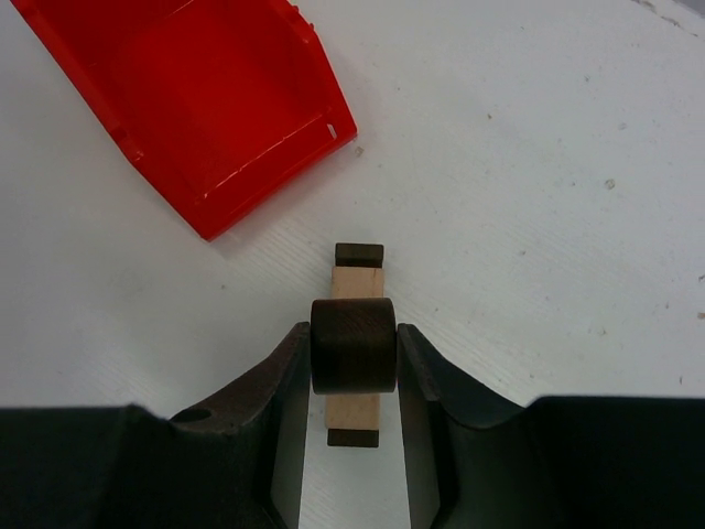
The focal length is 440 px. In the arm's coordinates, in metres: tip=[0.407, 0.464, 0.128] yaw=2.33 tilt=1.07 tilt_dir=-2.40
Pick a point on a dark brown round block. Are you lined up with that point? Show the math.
Dark brown round block: pixel (353, 345)
Where the gripper would land if it went straight down: (357, 323)
Gap right in the image ≈ -0.002 m
Gap up in the image ≈ -0.008 m
Image right, in the arm's axes = (cos(yaw), sin(yaw)) = (cos(2.33), sin(2.33)) = (-0.688, 0.725)
Image up, in the arm's axes = (-sin(yaw), cos(yaw)) = (-0.725, -0.688)
Move = gap right × image right + gap up × image up = -0.002 × (-0.688, 0.725) + (-0.008) × (-0.725, -0.688) = (0.007, 0.004) m
Target = tip + move = (0.407, 0.464) + (0.007, 0.004) = (0.414, 0.468) m
Distance to move = √(0.007² + 0.004²) = 0.008 m
Lined up (within 0.02 m)? 0.008 < 0.02, so yes
